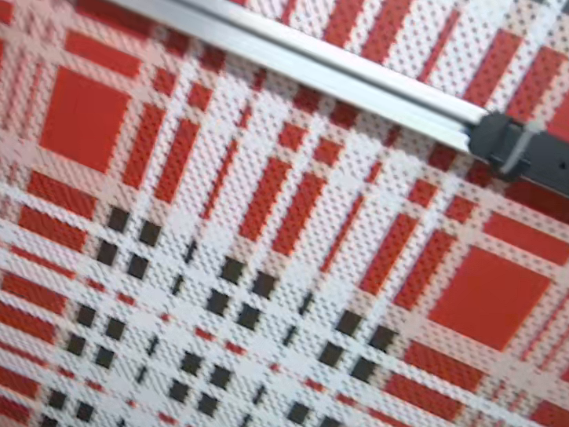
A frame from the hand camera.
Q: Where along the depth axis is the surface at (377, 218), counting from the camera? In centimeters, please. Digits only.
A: 46.2
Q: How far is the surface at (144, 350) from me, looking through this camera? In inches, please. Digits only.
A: 19.7
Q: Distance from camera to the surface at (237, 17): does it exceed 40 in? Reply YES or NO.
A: NO
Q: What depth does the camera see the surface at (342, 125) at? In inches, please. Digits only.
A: 17.2
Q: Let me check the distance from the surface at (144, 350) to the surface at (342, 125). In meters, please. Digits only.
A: 0.268
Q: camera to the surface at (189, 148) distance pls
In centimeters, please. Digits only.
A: 43.9
